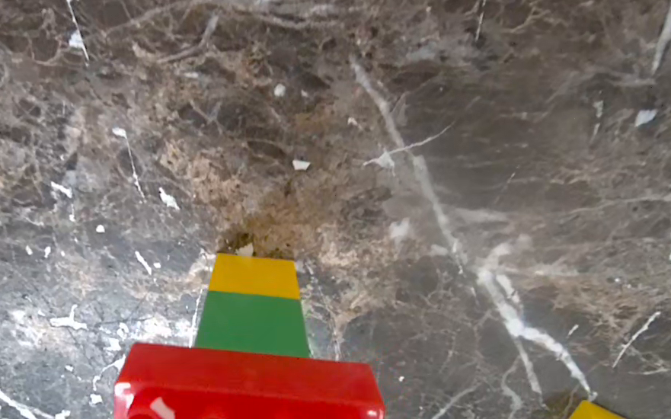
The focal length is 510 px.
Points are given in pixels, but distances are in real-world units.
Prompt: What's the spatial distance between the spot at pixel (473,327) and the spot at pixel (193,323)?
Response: 11.9 cm.

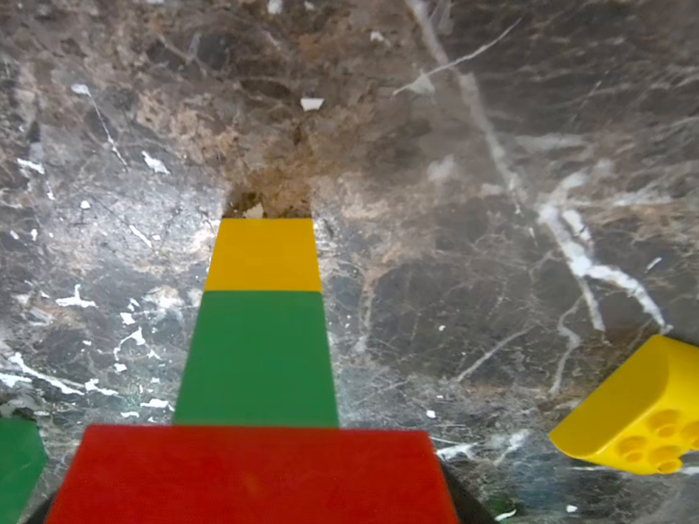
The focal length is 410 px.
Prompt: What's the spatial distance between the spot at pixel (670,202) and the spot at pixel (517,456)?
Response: 13.1 cm.

